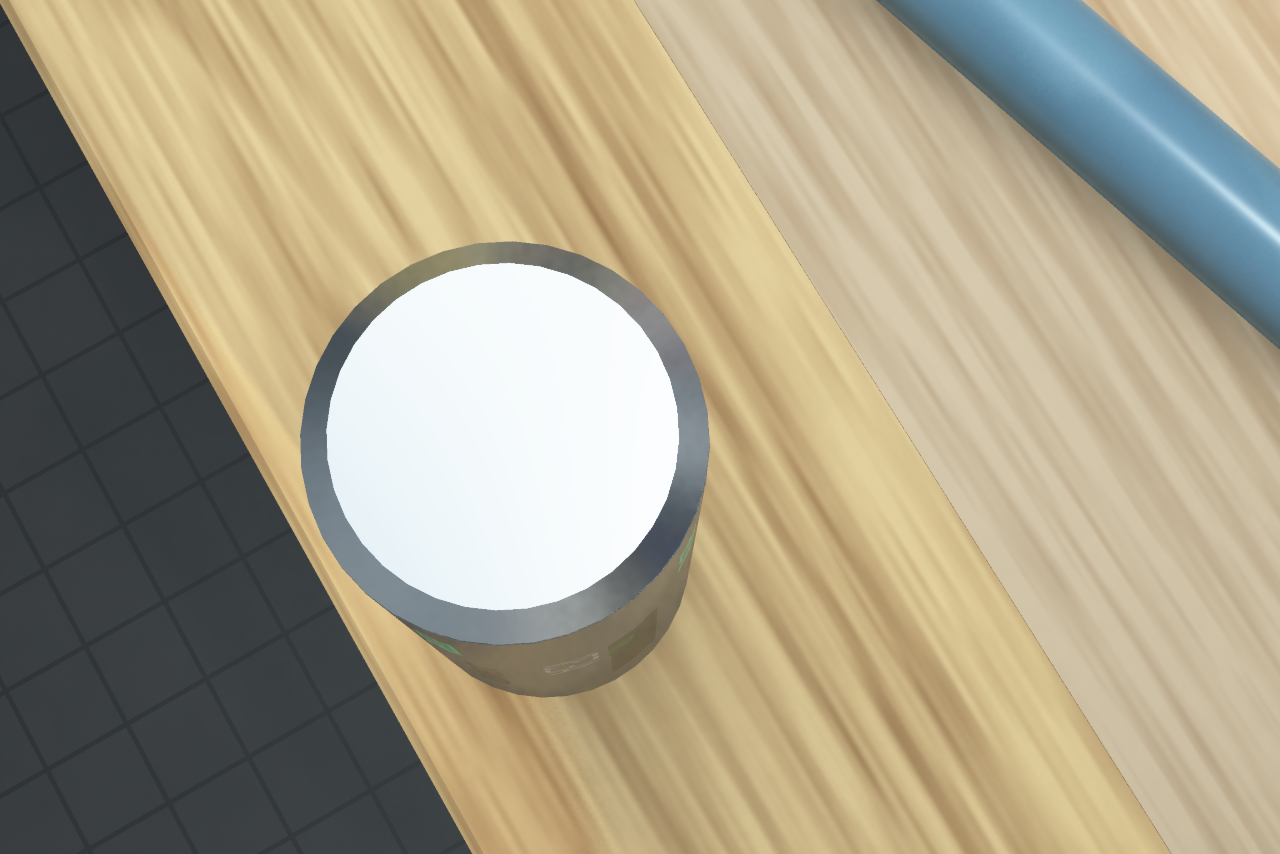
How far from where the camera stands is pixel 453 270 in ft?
0.904

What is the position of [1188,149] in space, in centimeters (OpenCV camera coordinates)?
(10.1, -5.1, 39.1)

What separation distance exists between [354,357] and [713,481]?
143mm

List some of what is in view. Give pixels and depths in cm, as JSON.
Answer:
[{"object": "can", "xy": [512, 462], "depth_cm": 27.1}]

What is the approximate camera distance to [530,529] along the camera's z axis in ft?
0.884

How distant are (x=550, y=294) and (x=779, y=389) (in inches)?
5.52

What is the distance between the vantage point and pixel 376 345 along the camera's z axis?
0.898ft

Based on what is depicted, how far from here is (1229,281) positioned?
39.4 cm

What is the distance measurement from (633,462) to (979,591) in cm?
14.9

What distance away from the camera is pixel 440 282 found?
275 millimetres

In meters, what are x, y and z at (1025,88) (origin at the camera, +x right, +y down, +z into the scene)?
(0.072, -0.063, 0.398)

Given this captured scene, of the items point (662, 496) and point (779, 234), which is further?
point (779, 234)

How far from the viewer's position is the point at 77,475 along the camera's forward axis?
1202 mm

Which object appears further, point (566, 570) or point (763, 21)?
point (763, 21)

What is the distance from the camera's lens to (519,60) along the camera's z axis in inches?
16.58

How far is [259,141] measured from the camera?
418 mm

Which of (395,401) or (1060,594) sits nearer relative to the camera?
(395,401)

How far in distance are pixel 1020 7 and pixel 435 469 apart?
17.8 cm
